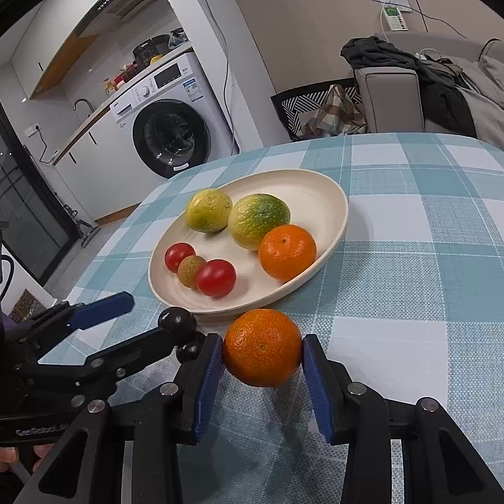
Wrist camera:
Operator: Suppose the tomato at pixel (217, 278) and the orange at pixel (262, 345) traded spots. Would the tomato at pixel (217, 278) then be nearer the camera than the orange at pixel (262, 345)?
(A) yes
(B) no
Robot: A
Operator: With only the camera's flash as light, would the orange at pixel (262, 345) receive less flash light than the tomato at pixel (217, 278)?
(A) no
(B) yes
Robot: A
